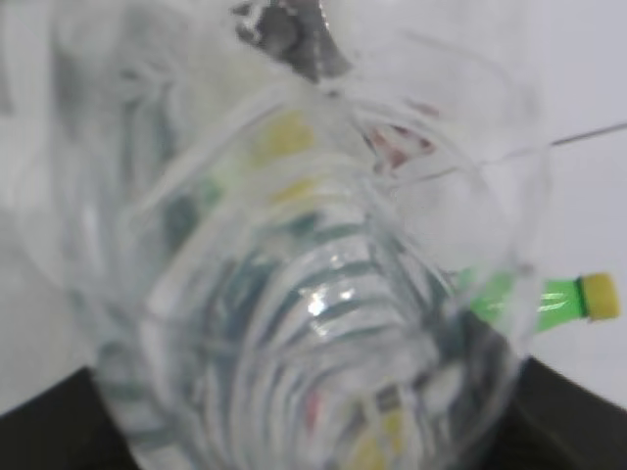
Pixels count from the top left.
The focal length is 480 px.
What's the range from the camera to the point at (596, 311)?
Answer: 30.7 cm
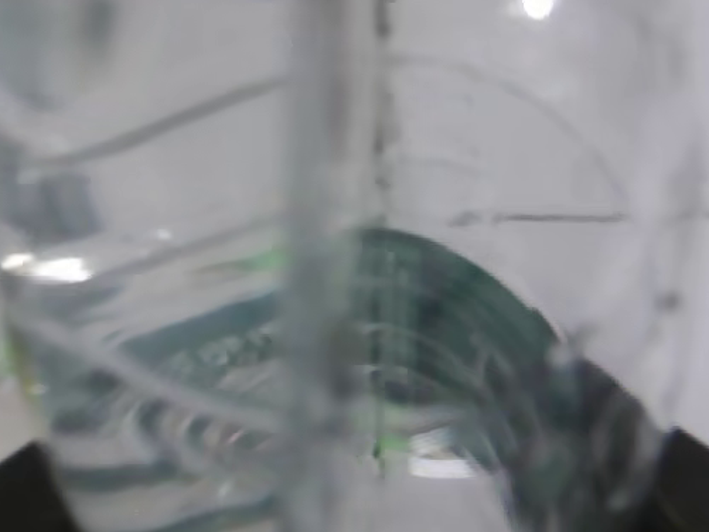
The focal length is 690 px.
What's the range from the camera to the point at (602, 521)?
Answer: 7.4 cm
